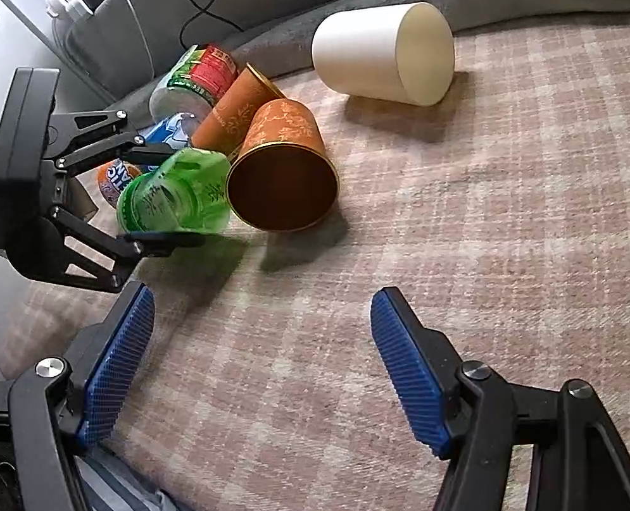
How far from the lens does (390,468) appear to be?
0.522ft

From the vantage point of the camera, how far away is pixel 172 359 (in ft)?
0.857

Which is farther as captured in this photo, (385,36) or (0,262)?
(0,262)

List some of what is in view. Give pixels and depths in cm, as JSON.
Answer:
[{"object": "green cup", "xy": [175, 193], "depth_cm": 24.0}, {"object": "white cup", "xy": [384, 54], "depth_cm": 22.4}, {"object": "plaid blanket", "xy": [542, 203], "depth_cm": 18.6}, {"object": "red-green labelled bottle", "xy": [194, 76], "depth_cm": 35.7}, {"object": "orange soda bottle", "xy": [118, 174], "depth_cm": 35.9}]

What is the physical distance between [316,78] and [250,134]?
156 millimetres

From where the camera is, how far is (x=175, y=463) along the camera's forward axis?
0.692 ft

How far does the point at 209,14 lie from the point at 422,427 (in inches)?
17.93

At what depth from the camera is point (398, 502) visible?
148mm

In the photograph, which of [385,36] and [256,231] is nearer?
[385,36]

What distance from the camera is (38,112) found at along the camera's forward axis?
151mm

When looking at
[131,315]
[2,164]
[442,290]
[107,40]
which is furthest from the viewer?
[107,40]

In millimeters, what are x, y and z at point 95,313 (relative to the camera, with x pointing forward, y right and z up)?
(344, -214, -66)

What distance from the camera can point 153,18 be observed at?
41.4 centimetres

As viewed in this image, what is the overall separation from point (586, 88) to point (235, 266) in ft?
0.914

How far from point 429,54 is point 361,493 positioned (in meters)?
0.264

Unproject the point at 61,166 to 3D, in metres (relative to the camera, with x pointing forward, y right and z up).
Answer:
(0.218, -0.170, 0.056)

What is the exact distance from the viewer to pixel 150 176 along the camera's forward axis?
0.250 m

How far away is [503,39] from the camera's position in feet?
0.832
